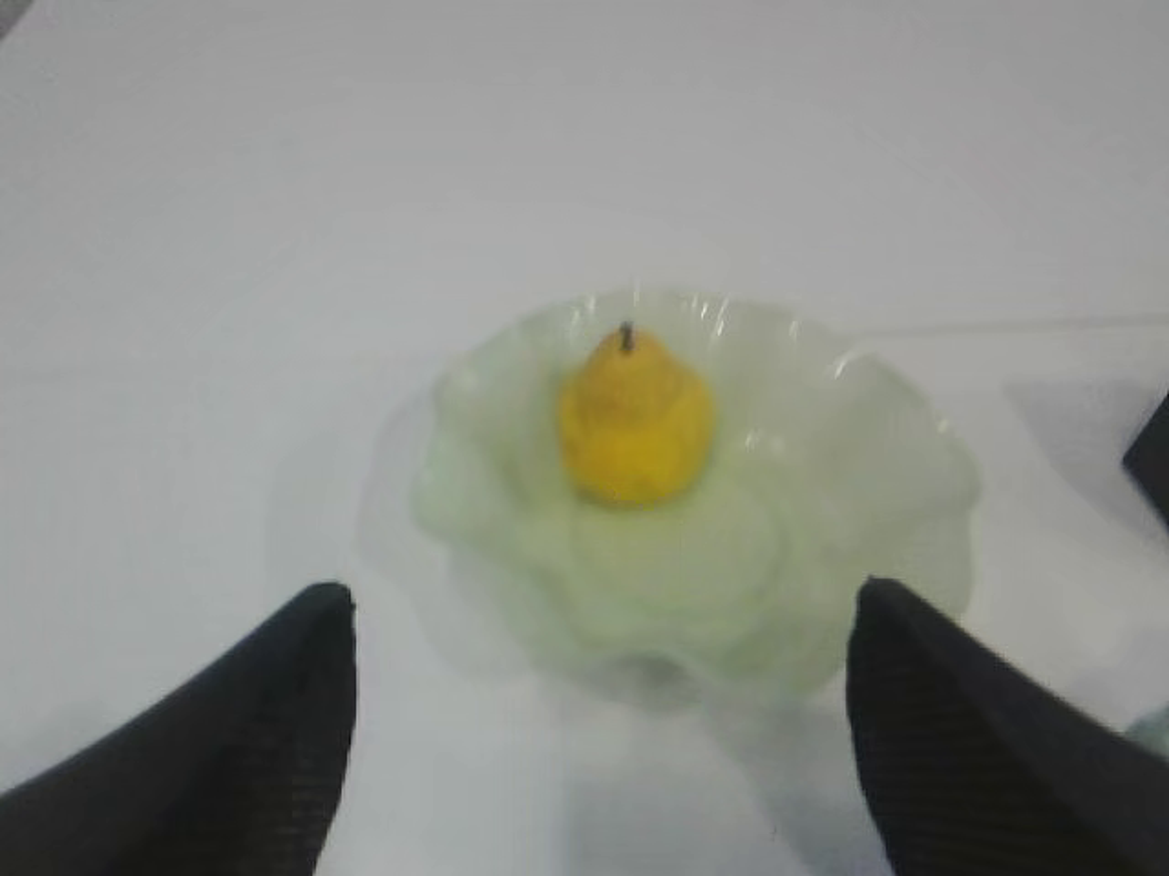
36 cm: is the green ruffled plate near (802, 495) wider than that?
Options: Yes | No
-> No
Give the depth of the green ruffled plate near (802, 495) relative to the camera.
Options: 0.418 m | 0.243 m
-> 0.418 m
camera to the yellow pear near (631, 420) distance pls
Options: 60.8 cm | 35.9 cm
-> 35.9 cm
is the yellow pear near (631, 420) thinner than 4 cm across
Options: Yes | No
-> No
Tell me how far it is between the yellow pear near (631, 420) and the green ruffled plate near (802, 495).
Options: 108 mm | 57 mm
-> 108 mm
